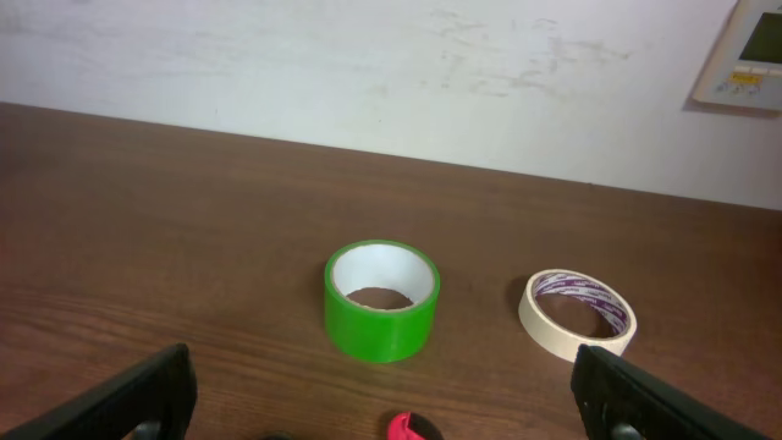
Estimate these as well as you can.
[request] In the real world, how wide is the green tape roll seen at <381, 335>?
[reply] 3.2 inches
